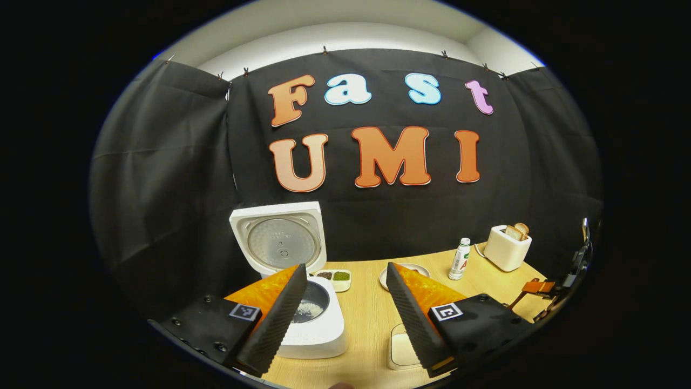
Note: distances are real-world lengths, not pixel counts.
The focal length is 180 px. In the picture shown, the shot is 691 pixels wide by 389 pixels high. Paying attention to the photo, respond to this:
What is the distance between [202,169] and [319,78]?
2.749 ft

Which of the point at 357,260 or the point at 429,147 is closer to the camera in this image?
the point at 429,147

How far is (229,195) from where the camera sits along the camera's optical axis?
2.839 feet

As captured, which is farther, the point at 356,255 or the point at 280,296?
the point at 356,255

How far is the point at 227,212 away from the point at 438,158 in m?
1.191

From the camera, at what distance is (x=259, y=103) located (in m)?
0.812

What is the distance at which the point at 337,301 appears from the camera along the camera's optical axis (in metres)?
0.354

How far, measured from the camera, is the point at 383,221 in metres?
0.848

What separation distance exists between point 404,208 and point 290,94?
3.086 feet

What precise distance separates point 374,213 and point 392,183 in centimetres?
18.8

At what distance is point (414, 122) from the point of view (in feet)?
2.394

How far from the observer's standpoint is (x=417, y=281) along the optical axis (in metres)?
0.108

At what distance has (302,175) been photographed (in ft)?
2.835

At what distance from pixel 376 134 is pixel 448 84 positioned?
23.66 inches

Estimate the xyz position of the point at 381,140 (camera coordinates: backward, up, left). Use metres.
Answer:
(-0.767, 0.305, -0.166)

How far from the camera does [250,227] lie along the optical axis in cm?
39.0

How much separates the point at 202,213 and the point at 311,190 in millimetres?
601

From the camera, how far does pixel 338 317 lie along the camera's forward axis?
0.293 meters

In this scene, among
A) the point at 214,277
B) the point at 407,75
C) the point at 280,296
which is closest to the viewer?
the point at 280,296

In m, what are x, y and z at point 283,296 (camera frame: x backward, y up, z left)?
(-0.091, -0.074, 0.042)

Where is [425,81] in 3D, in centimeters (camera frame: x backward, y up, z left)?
(-66.9, 71.1, -42.9)

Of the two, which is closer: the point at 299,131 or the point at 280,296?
the point at 280,296

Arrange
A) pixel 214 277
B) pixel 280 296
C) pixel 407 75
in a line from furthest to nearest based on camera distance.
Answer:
pixel 407 75
pixel 214 277
pixel 280 296
